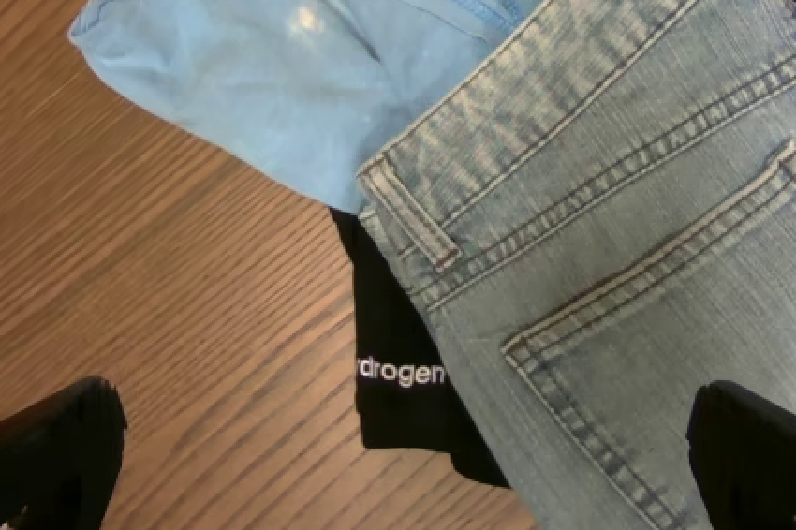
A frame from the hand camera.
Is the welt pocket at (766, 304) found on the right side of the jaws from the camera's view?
yes
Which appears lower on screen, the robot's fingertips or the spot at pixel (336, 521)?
the spot at pixel (336, 521)
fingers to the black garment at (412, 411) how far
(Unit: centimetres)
17.5
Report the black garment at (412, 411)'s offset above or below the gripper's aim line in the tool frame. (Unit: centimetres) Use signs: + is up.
-12.2
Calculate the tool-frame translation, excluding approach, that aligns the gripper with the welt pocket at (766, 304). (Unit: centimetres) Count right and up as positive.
(13.1, -5.8)
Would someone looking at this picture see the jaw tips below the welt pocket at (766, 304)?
yes
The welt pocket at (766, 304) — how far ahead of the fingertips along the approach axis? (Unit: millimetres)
112
